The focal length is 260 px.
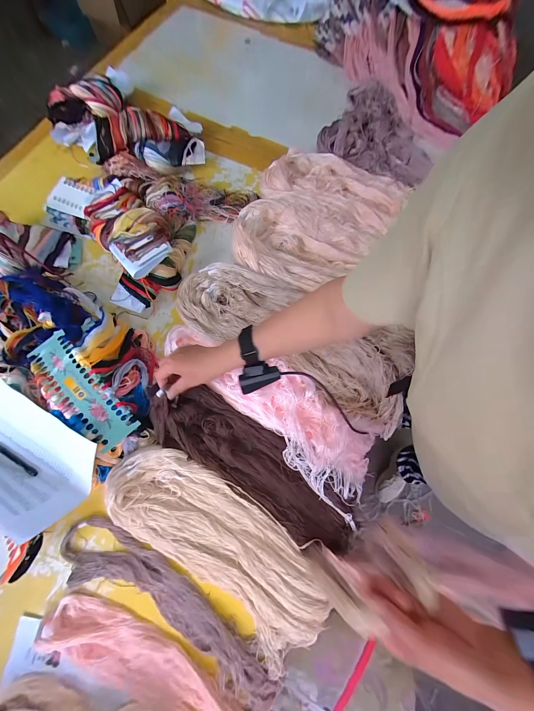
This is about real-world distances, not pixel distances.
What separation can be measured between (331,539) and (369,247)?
0.628 meters

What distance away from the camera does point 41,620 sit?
45.8 cm

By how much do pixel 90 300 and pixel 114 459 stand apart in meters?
0.364

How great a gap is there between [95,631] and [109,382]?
0.429 m

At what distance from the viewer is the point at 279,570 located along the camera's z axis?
0.440 m

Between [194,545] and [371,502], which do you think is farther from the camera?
[371,502]

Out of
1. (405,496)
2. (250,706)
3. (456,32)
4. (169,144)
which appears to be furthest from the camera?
(405,496)

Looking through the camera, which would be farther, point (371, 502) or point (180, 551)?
point (371, 502)

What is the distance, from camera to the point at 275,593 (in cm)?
43.3

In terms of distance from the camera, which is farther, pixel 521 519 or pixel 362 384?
pixel 362 384

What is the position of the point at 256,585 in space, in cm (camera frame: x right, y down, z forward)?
(-1.7, 39.8, 44.4)

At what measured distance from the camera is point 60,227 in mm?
692

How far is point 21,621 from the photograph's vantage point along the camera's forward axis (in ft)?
1.506

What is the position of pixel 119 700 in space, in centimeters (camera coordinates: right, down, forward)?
(-24.3, 57.0, 42.4)

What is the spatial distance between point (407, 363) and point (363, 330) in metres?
0.209

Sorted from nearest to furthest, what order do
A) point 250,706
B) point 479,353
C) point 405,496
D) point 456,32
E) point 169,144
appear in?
point 479,353 → point 250,706 → point 169,144 → point 456,32 → point 405,496

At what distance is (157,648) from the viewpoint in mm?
441

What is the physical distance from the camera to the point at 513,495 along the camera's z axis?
0.620 feet

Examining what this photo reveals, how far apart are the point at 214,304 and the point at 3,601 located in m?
0.664

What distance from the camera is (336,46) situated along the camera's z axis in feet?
4.139

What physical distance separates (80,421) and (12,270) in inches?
16.51

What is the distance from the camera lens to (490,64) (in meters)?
0.790

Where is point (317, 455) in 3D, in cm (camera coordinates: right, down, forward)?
(9.5, 18.7, 48.1)
